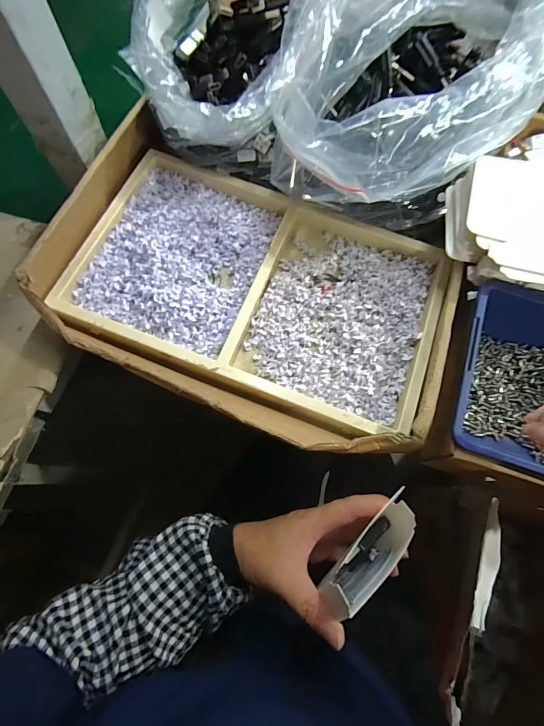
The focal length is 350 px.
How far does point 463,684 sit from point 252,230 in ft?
2.463

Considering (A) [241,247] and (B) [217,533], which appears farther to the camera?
(A) [241,247]

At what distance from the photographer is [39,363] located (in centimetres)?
31.3

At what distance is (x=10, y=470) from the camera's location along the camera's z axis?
0.295 meters

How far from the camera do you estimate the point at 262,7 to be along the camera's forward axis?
34.9cm

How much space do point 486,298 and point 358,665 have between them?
0.397 meters

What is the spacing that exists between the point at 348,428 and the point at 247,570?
0.135 metres

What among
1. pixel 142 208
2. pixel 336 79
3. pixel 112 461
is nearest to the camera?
pixel 336 79

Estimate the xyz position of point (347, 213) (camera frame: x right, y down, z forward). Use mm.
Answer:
(70, -140, 325)

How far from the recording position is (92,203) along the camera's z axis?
316 mm

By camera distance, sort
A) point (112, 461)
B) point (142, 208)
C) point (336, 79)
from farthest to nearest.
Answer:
point (112, 461) → point (142, 208) → point (336, 79)

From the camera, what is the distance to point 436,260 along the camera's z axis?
0.341 m

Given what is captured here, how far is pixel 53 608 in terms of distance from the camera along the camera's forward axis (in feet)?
0.885

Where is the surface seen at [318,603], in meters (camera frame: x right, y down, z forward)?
(0.031, 0.159, 0.230)

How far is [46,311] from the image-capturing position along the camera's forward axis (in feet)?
0.900

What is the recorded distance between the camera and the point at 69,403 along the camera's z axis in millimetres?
498

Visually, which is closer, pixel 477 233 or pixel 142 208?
pixel 477 233

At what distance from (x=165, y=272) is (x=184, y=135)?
0.116 m

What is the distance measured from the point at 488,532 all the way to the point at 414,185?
639 mm

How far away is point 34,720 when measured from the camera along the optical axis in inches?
8.07

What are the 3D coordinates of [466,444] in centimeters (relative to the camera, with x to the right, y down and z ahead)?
(13.7, 5.7, 24.4)

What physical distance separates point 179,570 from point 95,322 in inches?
8.44
